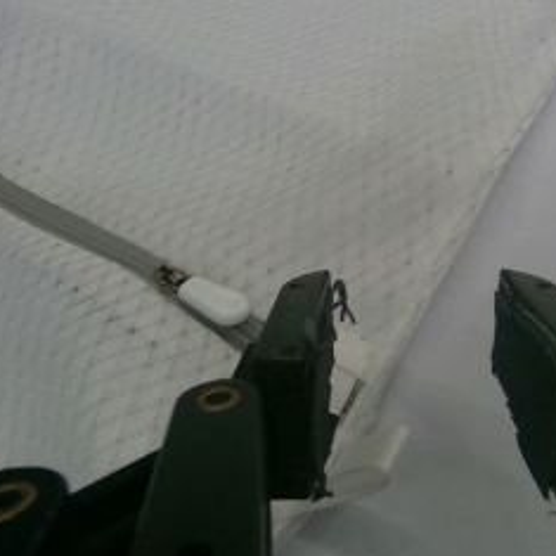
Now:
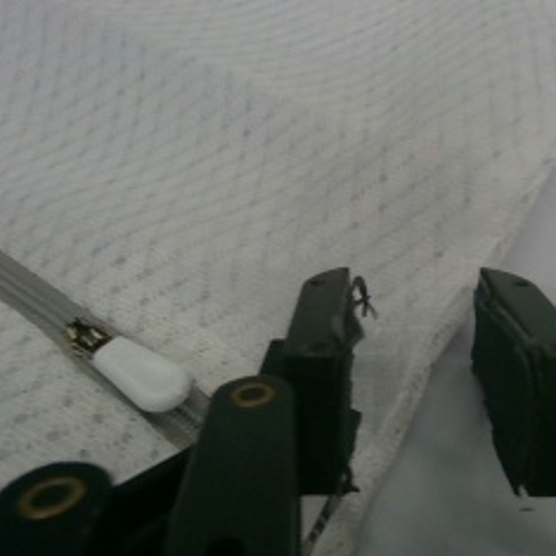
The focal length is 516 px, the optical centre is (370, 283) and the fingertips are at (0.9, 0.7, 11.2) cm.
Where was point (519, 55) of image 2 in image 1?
[482, 79]
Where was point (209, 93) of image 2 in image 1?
[249, 111]
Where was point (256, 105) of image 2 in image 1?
[286, 118]
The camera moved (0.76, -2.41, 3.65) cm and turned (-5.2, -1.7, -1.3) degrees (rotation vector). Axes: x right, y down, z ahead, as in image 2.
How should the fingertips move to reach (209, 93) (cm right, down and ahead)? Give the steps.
In image 1: (249, 111)
Lens distortion: small
With the camera's turn undone = (249, 111) rotated by (5.2, 1.7, 1.3) degrees = (266, 56)
Parallax in x = 266 − 209 = 57 px
Pixels from centre = 266 − 370 = -104 px
Depth = (focal length × move right − pixels from centre × move ahead) / parallax = (516 × 0.76 − (-104) × 3.65) / 57 = (392.16 − (-379.6)) / 57 = 771.76 / 57 = 13.5 cm
Right of the camera = (x − centre x) × depth / focal length = (209 − 370) × 13.5 / 516 = -4.2 cm
Down from the camera = (y − centre y) × depth / focal length = (93 − 283) × 13.5 / 516 = -5.0 cm
From the fingertips = (right, down, depth) − fingertips = (-4.2, -5.0, 13.5) − (0.9, 0.7, 11.2) = (-5.1, -5.7, 2.3) cm
Between the fingers? no
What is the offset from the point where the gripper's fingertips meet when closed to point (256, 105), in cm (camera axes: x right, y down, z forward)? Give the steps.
In image 1: (286, 118)
Lens distortion: small
With the camera's turn undone = (286, 118) rotated by (5.2, 1.7, 1.3) degrees = (303, 64)
Parallax in x = 303 − 256 = 47 px
Pixels from centre = 303 − 370 = -67 px
Depth = (focal length × move right − pixels from centre × move ahead) / parallax = (516 × 0.76 − (-67) × 3.65) / 47 = (392.16 − (-244.55)) / 47 = 636.71 / 47 = 13.5 cm
Right of the camera = (x − centre x) × depth / focal length = (256 − 370) × 13.5 / 516 = -3.0 cm
Down from the camera = (y − centre y) × depth / focal length = (105 − 283) × 13.5 / 516 = -4.7 cm
From the fingertips = (right, down, depth) − fingertips = (-3.0, -4.7, 13.5) − (0.9, 0.7, 11.2) = (-3.9, -5.4, 2.3) cm
Between the fingers? no
